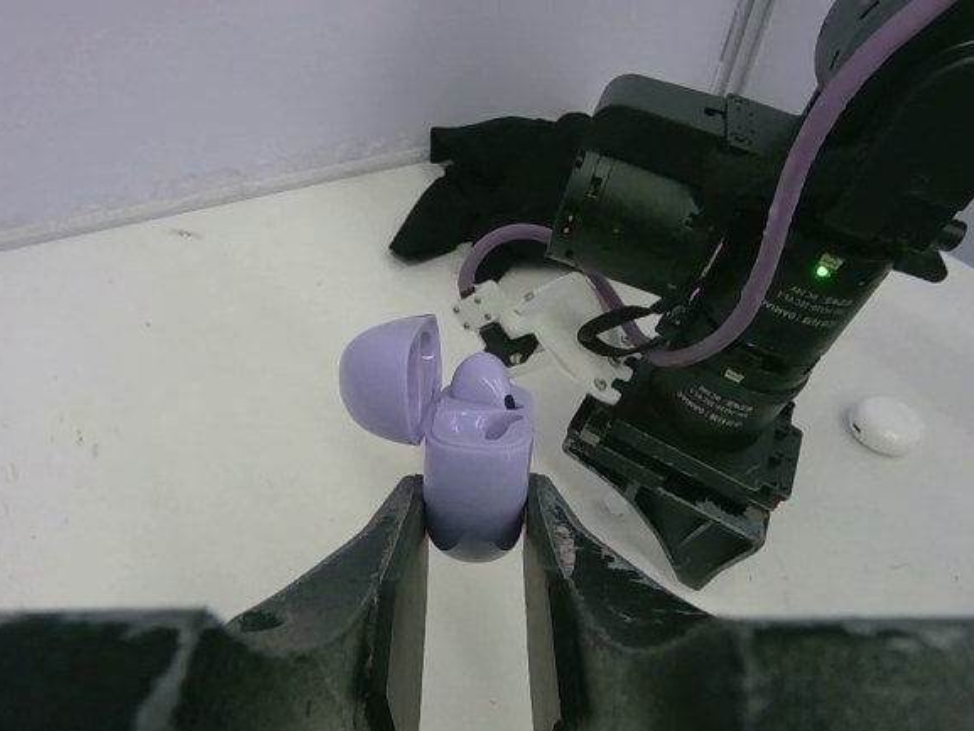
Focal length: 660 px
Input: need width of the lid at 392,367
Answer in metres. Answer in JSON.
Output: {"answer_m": 0.020}
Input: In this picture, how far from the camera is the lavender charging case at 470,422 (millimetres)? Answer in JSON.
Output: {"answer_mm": 121}
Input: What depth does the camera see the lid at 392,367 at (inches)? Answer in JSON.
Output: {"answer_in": 4.7}
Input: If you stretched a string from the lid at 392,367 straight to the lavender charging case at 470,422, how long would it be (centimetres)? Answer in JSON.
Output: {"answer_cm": 1.7}
